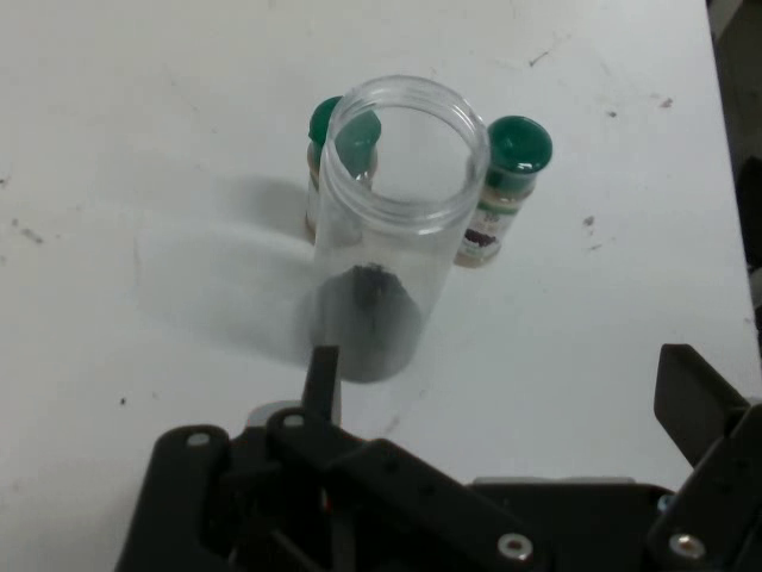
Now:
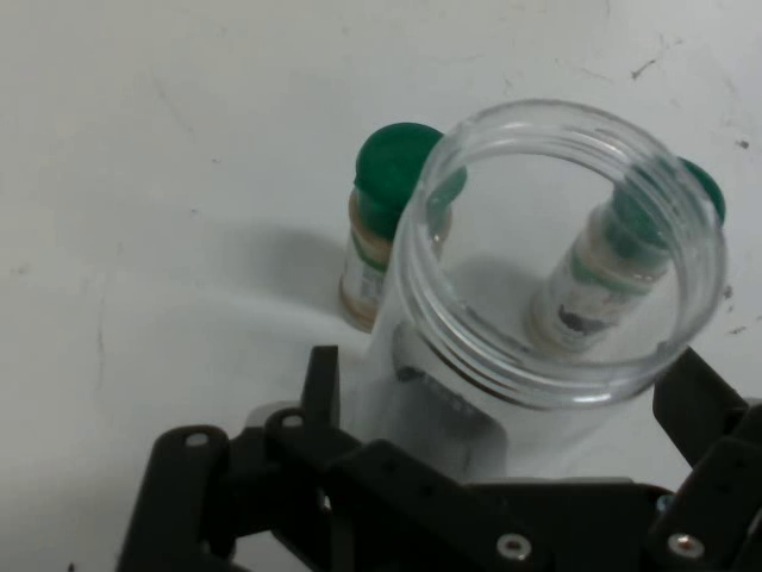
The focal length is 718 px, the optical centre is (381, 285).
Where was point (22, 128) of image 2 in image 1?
[67, 107]
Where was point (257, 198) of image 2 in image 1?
[244, 157]
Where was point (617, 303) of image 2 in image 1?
[492, 221]
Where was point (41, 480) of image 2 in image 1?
[99, 348]
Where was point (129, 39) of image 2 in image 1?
[144, 40]
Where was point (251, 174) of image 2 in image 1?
[240, 140]
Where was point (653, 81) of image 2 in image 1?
[545, 67]
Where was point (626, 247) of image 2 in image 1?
[494, 178]
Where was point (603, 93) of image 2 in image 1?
[506, 77]
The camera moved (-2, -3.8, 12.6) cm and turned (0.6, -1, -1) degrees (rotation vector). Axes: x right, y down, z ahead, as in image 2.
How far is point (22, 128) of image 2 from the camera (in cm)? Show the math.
Same point in image 1: (67, 107)
Lens distortion: small
Corrected for the turn = (67, 107) rotated by (-0.6, 1, 1) degrees = (86, 111)
Parallax in x = 86 - 22 = 64 px
Pixels from centre = 86 - 381 = -295 px
Depth = (focal length × move right - pixels from centre × move ahead) / parallax = (718 × (-2) - (-295) × 12.6) / 64 = (-1436 - (-3717)) / 64 = 2281 / 64 = 35.6 cm
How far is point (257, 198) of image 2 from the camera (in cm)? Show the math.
Same point in image 1: (244, 157)
Lens distortion: small
Corrected for the turn = (244, 157) rotated by (-0.6, 1, 1) degrees = (259, 163)
Parallax in y = 163 - 198 = -35 px
Pixels from centre = 163 - 285 = -122 px
Depth = (focal length × move down - pixels from centre × move ahead) / parallax = (718 × (-3.8) - (-122) × 12.6) / (-35) = (-2728.4 - (-1537.2)) / (-35) = -1191.2 / (-35) = 34.0 cm
